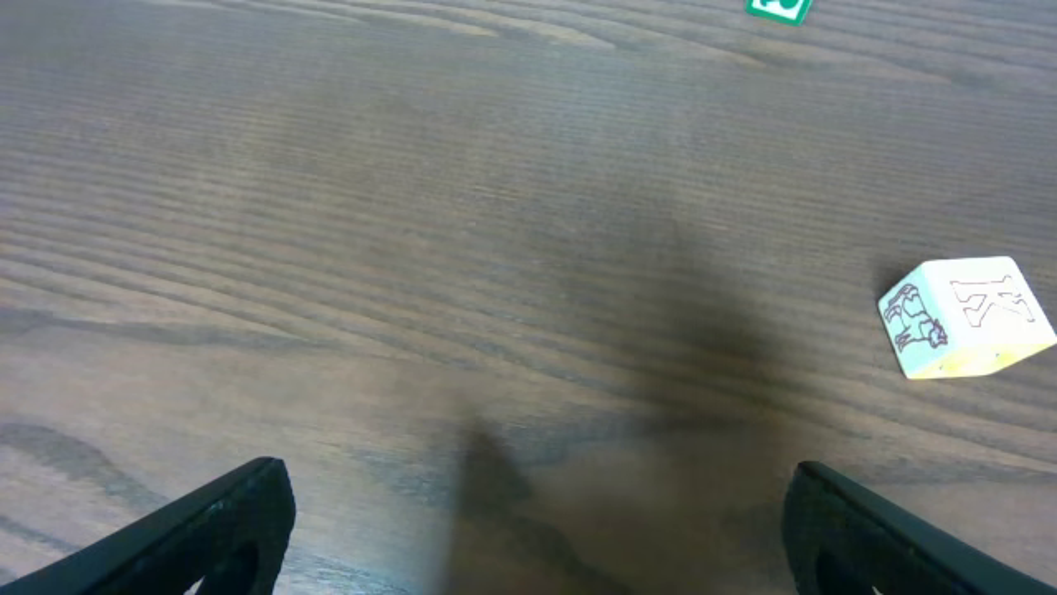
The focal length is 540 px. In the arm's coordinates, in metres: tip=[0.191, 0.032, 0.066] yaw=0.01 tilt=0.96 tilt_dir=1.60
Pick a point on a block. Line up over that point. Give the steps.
Block: pixel (966, 324)
Spot straight below the gripper: (534, 533)
Error right in the picture ≈ 0.133 m
Error up in the picture ≈ 0.056 m
Picture right, in the arm's axes = (cos(yaw), sin(yaw)) = (cos(0.01), sin(0.01)) = (1.000, 0.010)
Picture up, in the arm's axes = (-sin(yaw), cos(yaw)) = (-0.010, 1.000)
Move = error right × picture right + error up × picture up = 0.133 × (1.000, 0.010) + 0.056 × (-0.010, 1.000) = (0.132, 0.057) m
Goal = tip + move = (0.191, 0.032) + (0.132, 0.057) = (0.323, 0.089) m
Length of the move = √(0.132² + 0.057²) = 0.144 m
Lined up before the move (within 0.02 m)? 0.144 ≥ 0.02, so no
